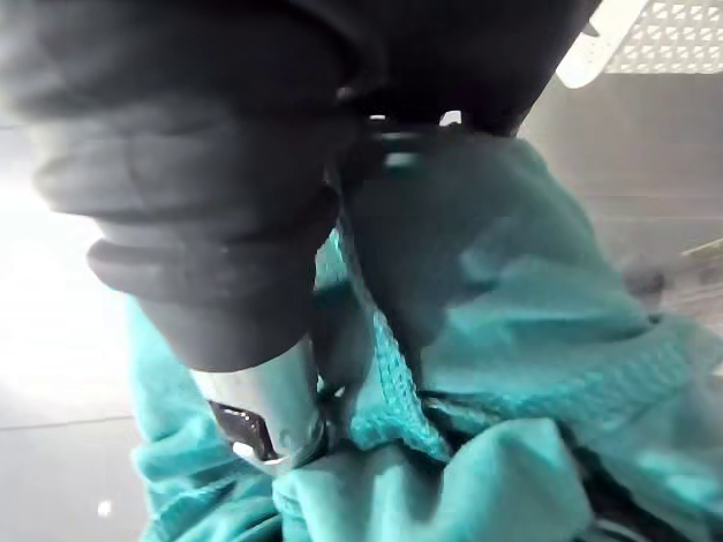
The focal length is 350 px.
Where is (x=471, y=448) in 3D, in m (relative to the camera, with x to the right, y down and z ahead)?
(0.022, 0.035, 0.068)

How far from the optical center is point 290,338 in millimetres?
68

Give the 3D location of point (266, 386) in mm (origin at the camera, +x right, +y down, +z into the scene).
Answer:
(-20, 25, 73)

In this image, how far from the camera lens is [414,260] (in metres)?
0.089

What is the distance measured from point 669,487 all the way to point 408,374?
0.161 feet

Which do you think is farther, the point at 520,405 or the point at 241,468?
the point at 241,468

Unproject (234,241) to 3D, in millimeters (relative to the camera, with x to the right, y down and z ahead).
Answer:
(-25, -6, 67)

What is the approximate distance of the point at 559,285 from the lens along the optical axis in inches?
3.08

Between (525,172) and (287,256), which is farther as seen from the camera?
(525,172)

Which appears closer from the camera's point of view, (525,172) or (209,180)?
(209,180)

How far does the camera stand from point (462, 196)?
9.4 cm

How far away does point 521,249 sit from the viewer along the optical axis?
0.084 meters

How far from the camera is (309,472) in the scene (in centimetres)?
8.0

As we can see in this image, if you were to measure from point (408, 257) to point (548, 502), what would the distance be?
58mm

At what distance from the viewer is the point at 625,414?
66 millimetres

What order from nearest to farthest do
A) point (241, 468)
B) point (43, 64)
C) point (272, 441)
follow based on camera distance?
point (43, 64) → point (272, 441) → point (241, 468)

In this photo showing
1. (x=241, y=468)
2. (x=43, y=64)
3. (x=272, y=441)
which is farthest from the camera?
(x=241, y=468)

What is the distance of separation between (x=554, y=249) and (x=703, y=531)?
6.5 centimetres

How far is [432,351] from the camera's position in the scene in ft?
0.256

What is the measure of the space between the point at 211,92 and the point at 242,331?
1.56 inches

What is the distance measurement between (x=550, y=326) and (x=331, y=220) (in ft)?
0.182

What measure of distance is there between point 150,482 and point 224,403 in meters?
0.050

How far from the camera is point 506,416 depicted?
0.072 meters
